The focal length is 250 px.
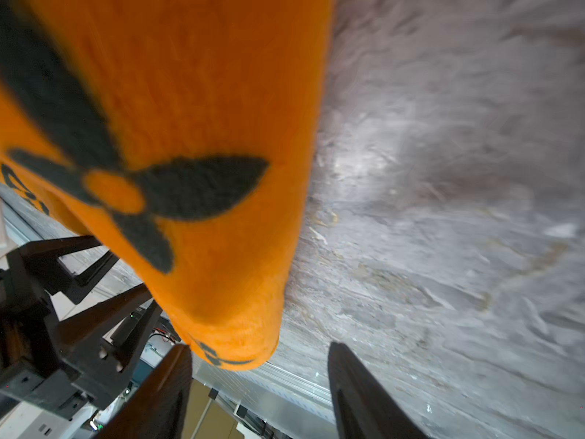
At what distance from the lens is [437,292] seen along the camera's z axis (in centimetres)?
12.1

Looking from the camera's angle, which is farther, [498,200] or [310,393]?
[310,393]

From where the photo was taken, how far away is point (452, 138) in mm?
78

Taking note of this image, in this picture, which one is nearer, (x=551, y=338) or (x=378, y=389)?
(x=378, y=389)

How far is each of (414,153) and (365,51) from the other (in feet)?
0.109

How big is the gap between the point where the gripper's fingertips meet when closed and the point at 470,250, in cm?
8.6

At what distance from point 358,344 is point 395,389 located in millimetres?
62

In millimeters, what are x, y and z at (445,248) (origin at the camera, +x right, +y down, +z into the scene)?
(59, 11, 104)

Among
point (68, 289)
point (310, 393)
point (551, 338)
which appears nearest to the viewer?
point (551, 338)

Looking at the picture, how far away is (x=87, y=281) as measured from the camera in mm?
200

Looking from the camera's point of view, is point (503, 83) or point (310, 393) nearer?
point (503, 83)

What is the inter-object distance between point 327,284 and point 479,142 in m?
0.099

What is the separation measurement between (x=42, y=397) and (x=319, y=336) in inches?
7.01

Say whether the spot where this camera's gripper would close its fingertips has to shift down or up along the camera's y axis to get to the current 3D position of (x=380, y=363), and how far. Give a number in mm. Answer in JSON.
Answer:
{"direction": "down", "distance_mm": 50}

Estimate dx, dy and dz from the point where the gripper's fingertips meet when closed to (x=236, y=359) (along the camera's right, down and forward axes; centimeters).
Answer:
(-2.2, 2.5, 4.5)

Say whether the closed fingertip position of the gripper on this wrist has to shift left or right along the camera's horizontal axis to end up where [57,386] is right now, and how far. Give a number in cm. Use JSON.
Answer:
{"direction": "left", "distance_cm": 12.0}

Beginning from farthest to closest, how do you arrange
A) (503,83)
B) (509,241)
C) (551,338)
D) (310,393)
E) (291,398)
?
1. (291,398)
2. (310,393)
3. (551,338)
4. (509,241)
5. (503,83)

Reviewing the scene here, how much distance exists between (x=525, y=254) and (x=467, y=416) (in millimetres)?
159

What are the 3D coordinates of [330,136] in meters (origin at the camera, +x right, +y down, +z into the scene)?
(0.013, -0.028, 0.090)

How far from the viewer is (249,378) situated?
42.7 centimetres

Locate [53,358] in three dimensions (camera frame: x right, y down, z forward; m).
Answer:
(-0.131, 0.071, 0.121)

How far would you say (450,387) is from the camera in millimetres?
173

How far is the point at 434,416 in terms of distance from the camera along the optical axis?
0.699ft

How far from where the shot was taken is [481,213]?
0.296 feet

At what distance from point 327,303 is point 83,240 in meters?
0.207

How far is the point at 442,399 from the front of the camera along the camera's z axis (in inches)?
7.45

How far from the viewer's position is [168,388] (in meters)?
0.070
